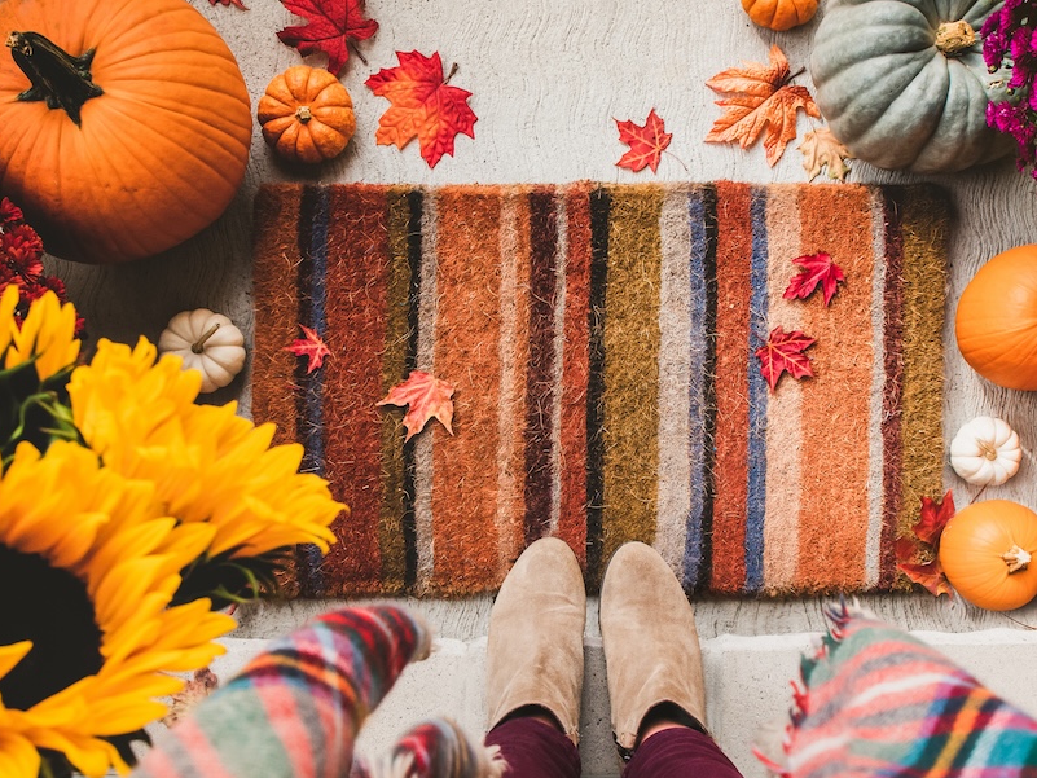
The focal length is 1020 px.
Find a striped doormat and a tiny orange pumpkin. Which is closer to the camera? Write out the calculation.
Striped doormat: at (606, 378), depth ≈ 112.1 cm
Tiny orange pumpkin: at (1032, 317), depth ≈ 100.2 cm
Comparison: 100.2 < 112.1
Closer to the camera: tiny orange pumpkin
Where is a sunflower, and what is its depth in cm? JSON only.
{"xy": [30, 598], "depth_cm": 52.2}
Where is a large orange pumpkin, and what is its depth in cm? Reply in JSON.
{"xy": [105, 111], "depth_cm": 91.7}
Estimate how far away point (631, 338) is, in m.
1.120
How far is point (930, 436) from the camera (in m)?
1.115
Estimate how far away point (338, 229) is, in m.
1.123
